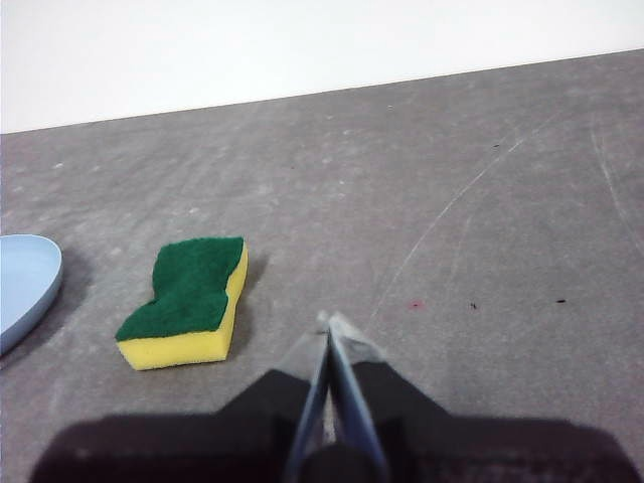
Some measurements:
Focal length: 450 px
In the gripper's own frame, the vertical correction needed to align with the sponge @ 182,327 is 7.7 cm down.
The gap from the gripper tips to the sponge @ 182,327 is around 16.9 cm.
